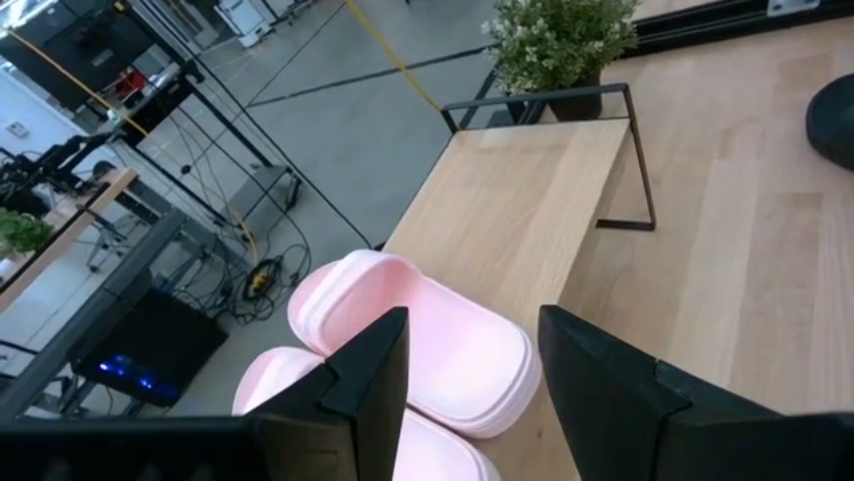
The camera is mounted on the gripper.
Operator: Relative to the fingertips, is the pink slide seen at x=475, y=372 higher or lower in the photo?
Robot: lower
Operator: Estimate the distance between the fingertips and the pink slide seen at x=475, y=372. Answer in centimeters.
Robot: 16.7
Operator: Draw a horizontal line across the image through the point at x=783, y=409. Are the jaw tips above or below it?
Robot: above
